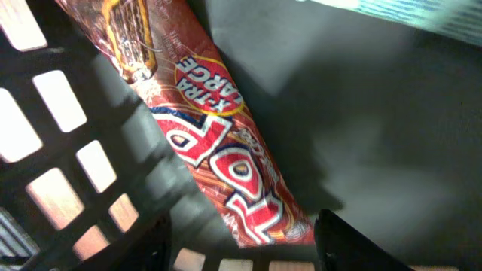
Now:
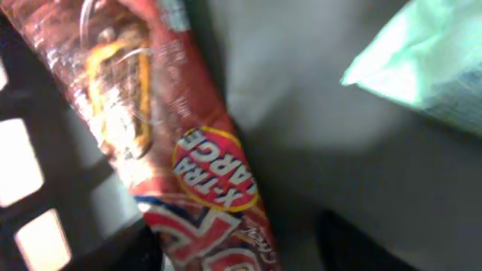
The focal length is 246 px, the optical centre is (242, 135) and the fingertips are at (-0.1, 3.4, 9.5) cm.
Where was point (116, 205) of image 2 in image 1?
[141, 136]
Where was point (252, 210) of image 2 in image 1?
[240, 115]
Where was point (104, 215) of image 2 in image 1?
[134, 145]
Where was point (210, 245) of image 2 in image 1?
[213, 143]
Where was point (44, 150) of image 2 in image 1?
[82, 94]
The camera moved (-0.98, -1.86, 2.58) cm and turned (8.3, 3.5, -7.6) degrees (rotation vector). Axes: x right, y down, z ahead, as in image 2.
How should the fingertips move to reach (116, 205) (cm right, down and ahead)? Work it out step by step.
Same point in image 1: (141, 136)
Lens distortion: small
Without the rotation = (141, 136) rotated by (-8.3, -3.5, 7.6) degrees = (121, 157)
Disparity in y = 157 − 205 = -48 px
Pixels from centre = 157 − 135 = 22 px
Depth = (focal length × move down − pixels from centre × move ahead) / disparity = (246 × (-1.86) − 22 × 2.58) / (-48) = (-457.56 − 56.76) / (-48) = -514.32 / (-48) = 10.7 cm
Right of the camera = (x − centre x) × depth / focal length = (116 − 242) × 10.7 / 246 = -5.5 cm
Down from the camera = (y − centre y) × depth / focal length = (205 − 135) × 10.7 / 246 = 3.0 cm
From the fingertips = (right, down, depth) − fingertips = (-5.5, 3.0, 10.7) − (-0.1, 3.4, 9.5) = (-5.4, -0.4, 1.2) cm
Between the fingers? no
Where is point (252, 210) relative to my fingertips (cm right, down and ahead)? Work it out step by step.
Same point in image 1: (240, 115)
Lens distortion: small
Without the rotation = (240, 115) rotated by (-8.3, -3.5, 7.6) degrees = (225, 150)
Disparity in y = 150 − 210 = -60 px
Pixels from centre = 150 − 135 = 15 px
Depth = (focal length × move down − pixels from centre × move ahead) / disparity = (246 × (-1.86) − 15 × 2.58) / (-60) = (-457.56 − 38.7) / (-60) = -496.26 / (-60) = 8.3 cm
Right of the camera = (x − centre x) × depth / focal length = (252 − 242) × 8.3 / 246 = 0.3 cm
Down from the camera = (y − centre y) × depth / focal length = (210 − 135) × 8.3 / 246 = 2.5 cm
From the fingertips = (right, down, depth) − fingertips = (0.3, 2.5, 8.3) − (-0.1, 3.4, 9.5) = (0.4, -0.9, -1.2) cm
Between the fingers? maybe
